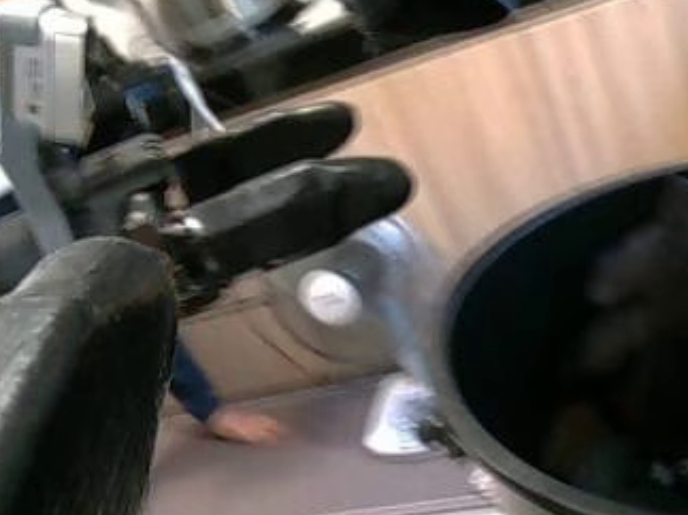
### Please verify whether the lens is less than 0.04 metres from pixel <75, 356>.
no

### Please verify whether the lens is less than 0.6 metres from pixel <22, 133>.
yes

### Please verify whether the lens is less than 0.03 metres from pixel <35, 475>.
no

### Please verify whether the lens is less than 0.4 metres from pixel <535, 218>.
no

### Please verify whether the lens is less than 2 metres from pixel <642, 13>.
yes

